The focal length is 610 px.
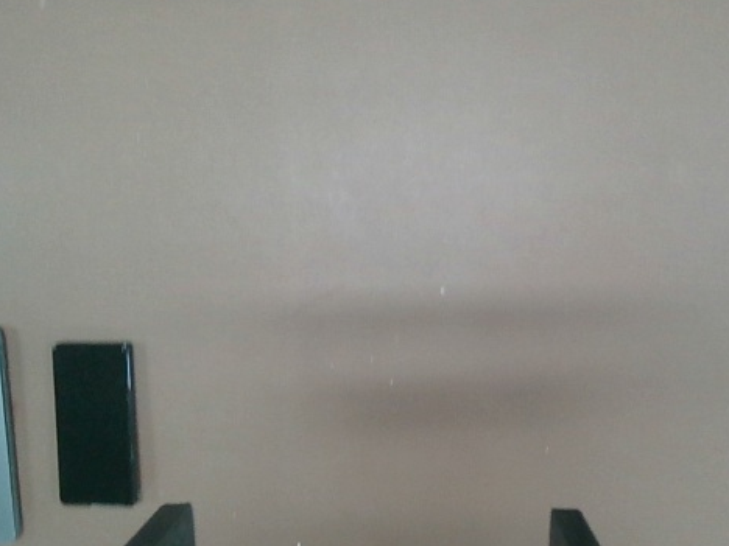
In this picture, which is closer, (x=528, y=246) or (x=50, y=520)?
(x=528, y=246)

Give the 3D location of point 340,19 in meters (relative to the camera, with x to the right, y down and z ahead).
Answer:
(-0.020, -0.223, 0.544)

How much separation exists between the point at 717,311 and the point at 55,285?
2.019 ft

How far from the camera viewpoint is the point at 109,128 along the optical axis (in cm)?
57.0

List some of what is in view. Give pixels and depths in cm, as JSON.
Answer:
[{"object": "slim black phone", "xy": [97, 422], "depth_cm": 58.1}]

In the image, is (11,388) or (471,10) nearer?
(471,10)

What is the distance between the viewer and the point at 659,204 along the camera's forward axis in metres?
0.528

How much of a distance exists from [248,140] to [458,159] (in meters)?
0.190

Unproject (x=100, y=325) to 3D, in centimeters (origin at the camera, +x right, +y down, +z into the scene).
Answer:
(-24.5, 5.0, 58.3)

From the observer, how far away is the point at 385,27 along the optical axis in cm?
54.1

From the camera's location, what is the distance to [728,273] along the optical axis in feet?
1.723

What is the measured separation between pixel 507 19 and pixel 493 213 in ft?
0.560

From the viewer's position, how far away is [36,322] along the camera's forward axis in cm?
58.9

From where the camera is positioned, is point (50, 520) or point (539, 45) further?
point (50, 520)

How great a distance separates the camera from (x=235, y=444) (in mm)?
579

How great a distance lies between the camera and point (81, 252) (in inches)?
22.84

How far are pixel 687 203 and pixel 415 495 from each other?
372mm

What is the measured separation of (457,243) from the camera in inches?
21.54
